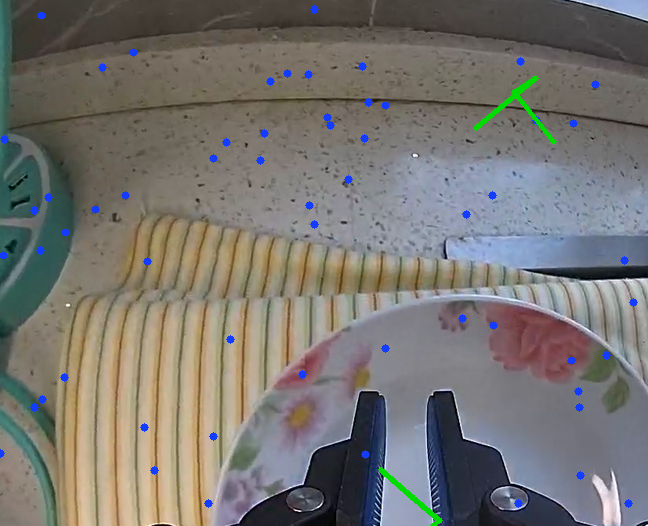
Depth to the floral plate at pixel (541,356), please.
167 mm

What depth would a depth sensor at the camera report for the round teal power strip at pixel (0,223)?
215 mm

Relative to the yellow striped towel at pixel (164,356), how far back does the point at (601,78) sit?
65 mm

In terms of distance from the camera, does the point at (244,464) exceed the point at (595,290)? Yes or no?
no

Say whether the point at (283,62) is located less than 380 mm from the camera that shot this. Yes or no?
yes

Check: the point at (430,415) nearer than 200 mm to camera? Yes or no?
yes

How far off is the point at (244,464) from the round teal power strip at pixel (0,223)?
185 mm

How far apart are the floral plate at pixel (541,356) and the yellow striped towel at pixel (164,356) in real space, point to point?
150 mm

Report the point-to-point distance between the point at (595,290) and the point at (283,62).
205 mm

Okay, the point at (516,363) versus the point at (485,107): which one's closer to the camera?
the point at (516,363)

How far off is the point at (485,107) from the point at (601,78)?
81 mm

